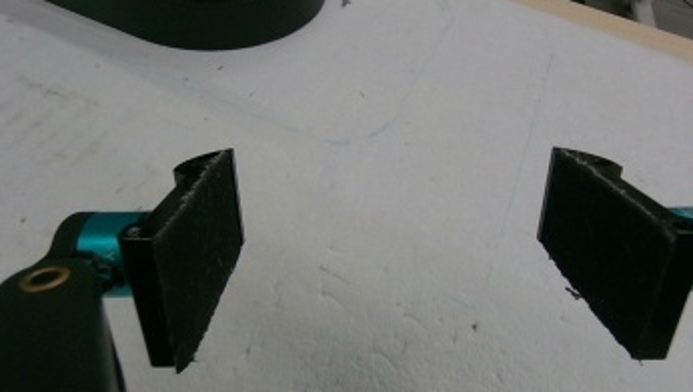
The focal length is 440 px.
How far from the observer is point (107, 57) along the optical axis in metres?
0.244

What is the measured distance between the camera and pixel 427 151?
0.714ft

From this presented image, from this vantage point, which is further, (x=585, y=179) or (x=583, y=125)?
(x=583, y=125)

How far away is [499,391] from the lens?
15.0 cm

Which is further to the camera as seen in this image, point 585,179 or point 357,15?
point 357,15

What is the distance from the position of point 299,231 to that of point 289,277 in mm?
22

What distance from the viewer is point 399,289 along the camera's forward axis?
17.1 cm

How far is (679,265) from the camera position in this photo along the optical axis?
0.073 metres

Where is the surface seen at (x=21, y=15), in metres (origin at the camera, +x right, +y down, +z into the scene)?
(-0.193, -0.108, 0.261)

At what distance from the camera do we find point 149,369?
0.146 metres

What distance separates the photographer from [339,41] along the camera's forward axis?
0.883 ft

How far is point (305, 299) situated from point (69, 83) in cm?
17.4

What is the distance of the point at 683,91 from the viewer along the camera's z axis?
0.883ft

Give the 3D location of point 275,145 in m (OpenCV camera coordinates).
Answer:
(-0.034, -0.025, 0.212)

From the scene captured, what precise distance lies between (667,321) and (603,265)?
0.015 m

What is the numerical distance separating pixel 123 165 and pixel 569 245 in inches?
7.23

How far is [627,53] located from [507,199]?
0.176 meters

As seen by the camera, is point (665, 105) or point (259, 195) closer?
point (259, 195)

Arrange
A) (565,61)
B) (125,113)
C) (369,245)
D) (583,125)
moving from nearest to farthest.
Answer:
(369,245), (125,113), (583,125), (565,61)

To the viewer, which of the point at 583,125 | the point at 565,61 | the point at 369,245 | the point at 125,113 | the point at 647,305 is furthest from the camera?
the point at 565,61

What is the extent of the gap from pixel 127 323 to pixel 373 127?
5.57 inches

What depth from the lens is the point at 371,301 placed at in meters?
0.166

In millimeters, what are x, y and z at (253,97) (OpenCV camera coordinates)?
(-49, -53, 232)
